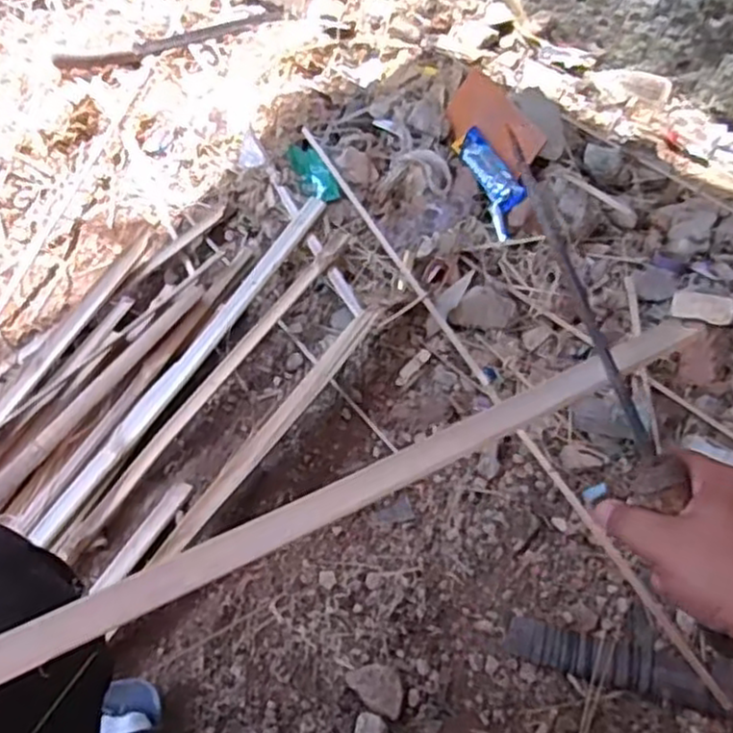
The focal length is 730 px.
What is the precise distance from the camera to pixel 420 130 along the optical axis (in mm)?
1164

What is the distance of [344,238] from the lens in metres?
1.057

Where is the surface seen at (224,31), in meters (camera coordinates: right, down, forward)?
(-0.246, -0.580, 1.270)

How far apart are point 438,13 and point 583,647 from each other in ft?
3.755

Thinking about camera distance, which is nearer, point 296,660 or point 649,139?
point 296,660

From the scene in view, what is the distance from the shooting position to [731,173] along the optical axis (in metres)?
1.256

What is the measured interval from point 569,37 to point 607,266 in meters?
0.594

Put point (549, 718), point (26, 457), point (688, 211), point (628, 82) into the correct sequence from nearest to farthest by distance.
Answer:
point (549, 718), point (26, 457), point (688, 211), point (628, 82)

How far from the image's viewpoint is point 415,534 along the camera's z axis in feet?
2.850

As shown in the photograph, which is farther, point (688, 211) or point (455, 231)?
point (688, 211)

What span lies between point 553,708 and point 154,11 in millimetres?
1259

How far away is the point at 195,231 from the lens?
3.560ft

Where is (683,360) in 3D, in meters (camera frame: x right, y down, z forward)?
(0.430, -0.008, 0.996)

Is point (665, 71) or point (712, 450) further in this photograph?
point (665, 71)

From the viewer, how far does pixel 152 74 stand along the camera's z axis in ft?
3.957

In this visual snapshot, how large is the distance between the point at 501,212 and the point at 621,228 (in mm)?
206

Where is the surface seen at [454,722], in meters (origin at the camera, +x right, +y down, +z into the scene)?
(0.092, 0.371, 0.764)

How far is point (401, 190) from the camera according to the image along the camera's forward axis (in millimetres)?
1104

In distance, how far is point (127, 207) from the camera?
43.73 inches

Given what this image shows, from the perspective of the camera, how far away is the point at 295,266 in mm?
1057

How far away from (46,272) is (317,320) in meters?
0.397

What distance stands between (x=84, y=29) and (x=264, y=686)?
1088 millimetres

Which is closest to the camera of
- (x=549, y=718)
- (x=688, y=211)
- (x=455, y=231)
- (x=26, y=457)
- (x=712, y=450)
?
(x=549, y=718)
